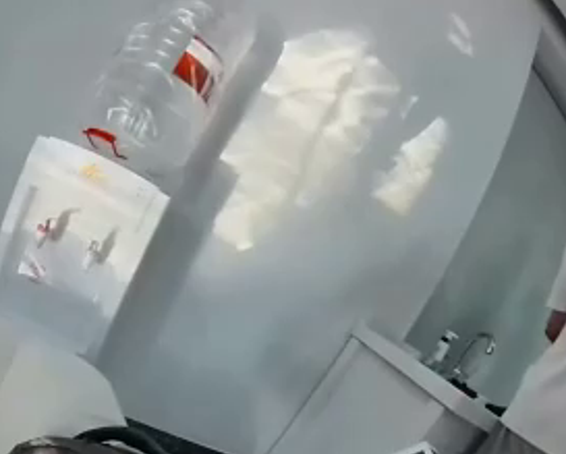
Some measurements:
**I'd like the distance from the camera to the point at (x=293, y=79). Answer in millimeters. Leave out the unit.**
1000

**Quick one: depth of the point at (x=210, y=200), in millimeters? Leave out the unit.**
927

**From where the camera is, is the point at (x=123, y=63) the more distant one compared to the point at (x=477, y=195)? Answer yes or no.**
no

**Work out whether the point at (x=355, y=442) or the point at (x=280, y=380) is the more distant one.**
point at (x=280, y=380)

